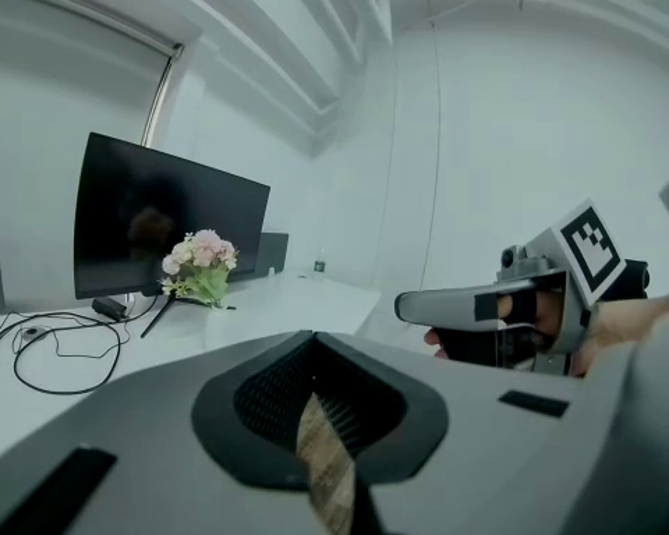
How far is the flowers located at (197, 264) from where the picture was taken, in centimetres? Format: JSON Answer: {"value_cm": 37}
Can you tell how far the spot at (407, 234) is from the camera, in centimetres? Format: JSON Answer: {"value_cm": 121}
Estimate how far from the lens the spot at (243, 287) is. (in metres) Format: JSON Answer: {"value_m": 0.87}
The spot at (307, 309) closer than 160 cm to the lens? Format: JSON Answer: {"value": true}
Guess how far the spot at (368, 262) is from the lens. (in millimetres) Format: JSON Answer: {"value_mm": 1304}
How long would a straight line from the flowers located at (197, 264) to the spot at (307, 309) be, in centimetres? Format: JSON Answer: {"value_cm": 50}
